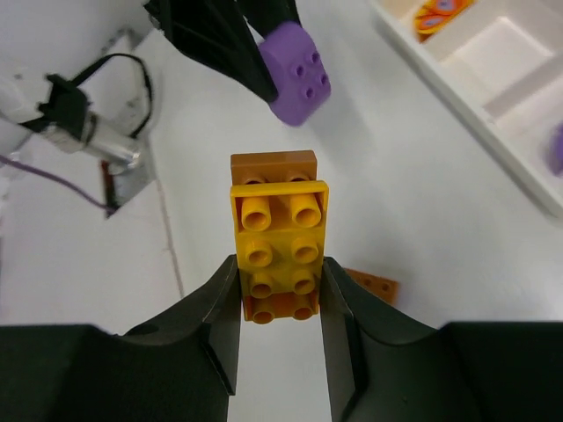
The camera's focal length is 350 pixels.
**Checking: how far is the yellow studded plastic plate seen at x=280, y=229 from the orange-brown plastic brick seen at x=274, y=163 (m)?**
0.023 m

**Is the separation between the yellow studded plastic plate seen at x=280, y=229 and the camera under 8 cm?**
no

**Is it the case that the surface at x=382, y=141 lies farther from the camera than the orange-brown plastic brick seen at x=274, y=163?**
yes

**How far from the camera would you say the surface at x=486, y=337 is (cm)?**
3.3 cm

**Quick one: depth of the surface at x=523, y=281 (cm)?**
26.4 cm

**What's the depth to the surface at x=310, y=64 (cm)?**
22.2 cm

